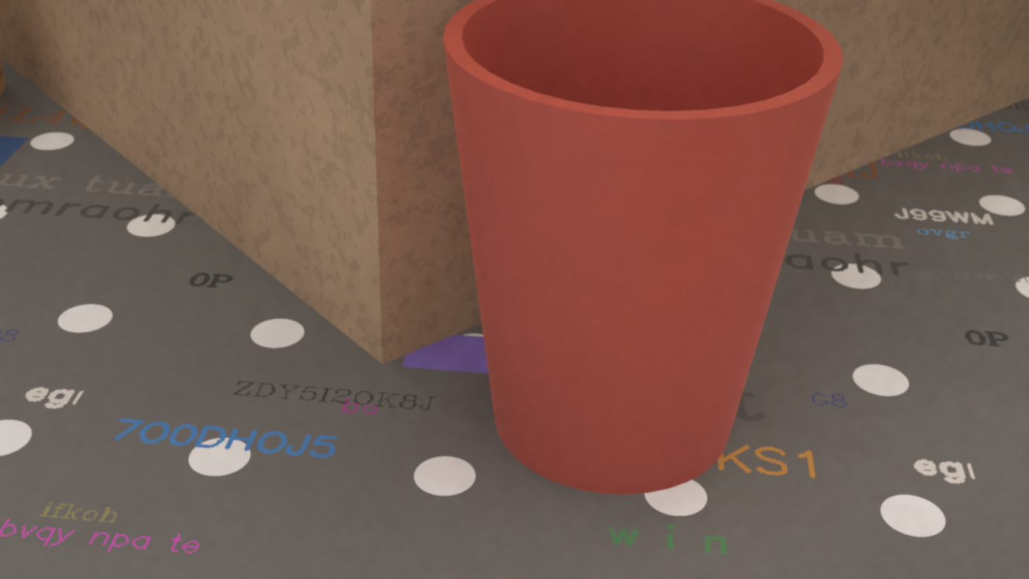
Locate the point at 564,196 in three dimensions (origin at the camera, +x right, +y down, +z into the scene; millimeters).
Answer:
(8, -14, 202)

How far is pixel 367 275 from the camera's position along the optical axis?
0.266 m

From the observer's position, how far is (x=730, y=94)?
244 mm

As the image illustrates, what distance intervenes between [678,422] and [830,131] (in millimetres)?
140

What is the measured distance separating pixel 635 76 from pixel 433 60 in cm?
3.9

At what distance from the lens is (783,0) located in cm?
30.7

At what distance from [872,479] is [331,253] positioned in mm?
118

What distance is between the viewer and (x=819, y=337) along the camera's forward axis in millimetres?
286

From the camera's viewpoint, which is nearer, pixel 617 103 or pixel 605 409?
pixel 605 409

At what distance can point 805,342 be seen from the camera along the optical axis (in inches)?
11.19

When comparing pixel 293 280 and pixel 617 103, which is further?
pixel 293 280

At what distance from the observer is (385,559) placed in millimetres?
223

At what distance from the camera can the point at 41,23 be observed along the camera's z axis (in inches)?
14.63

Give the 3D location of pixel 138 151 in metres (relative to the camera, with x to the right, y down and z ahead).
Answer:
(-0.098, -0.036, 0.344)

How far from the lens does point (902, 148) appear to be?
370 mm

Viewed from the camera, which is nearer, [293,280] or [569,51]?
[569,51]

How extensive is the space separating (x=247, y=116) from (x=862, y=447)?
14.6 cm
